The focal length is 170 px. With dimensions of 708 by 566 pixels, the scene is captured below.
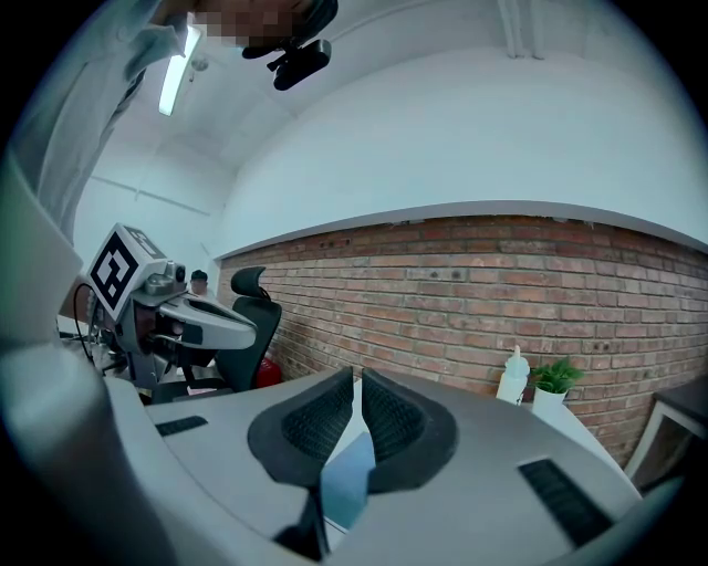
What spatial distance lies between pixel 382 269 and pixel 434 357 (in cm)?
45.2

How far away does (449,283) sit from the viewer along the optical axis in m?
0.615

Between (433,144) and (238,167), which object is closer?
(433,144)

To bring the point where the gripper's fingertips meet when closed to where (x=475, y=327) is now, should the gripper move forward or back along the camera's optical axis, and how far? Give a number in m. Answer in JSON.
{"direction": "forward", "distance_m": 0.431}

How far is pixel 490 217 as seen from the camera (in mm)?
550

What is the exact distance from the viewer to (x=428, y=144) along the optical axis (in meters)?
0.590

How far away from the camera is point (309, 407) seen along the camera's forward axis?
0.208 ft

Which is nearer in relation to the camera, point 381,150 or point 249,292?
point 381,150

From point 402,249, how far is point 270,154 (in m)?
2.190

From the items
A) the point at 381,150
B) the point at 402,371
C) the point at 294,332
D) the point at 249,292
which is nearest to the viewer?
the point at 402,371

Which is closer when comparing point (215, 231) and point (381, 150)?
point (381, 150)

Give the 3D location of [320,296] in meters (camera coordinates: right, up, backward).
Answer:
(-0.210, -0.078, -0.976)

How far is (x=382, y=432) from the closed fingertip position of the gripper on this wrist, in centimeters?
5.0

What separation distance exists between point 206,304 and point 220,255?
2594mm

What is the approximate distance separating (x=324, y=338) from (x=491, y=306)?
0.823 meters

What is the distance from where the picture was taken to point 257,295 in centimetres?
85.2

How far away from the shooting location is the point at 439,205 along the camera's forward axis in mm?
547

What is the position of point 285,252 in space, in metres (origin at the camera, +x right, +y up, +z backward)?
(-0.552, 0.249, -1.255)

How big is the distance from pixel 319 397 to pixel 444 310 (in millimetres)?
657

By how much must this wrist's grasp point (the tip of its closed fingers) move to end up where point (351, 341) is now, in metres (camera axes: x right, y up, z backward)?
(-0.014, -0.238, -0.711)

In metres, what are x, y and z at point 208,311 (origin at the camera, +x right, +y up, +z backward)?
(-0.186, -0.035, -0.169)

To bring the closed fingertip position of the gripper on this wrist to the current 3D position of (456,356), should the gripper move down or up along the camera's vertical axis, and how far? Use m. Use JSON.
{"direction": "down", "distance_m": 0.228}

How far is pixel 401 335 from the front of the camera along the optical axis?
68.8 centimetres

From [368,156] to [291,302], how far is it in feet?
3.386

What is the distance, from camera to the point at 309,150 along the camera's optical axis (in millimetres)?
1123

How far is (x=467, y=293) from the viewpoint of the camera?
1.881ft

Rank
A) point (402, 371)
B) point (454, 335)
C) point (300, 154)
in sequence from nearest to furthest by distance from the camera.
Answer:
1. point (454, 335)
2. point (402, 371)
3. point (300, 154)
